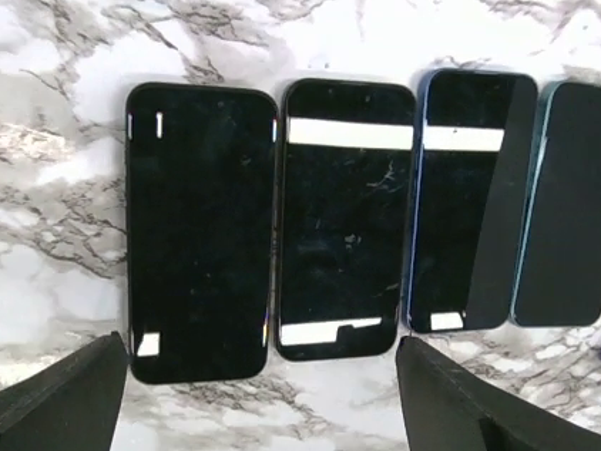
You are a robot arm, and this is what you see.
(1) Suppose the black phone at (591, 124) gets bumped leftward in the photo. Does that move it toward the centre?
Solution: yes
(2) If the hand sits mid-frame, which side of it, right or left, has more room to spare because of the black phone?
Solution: left
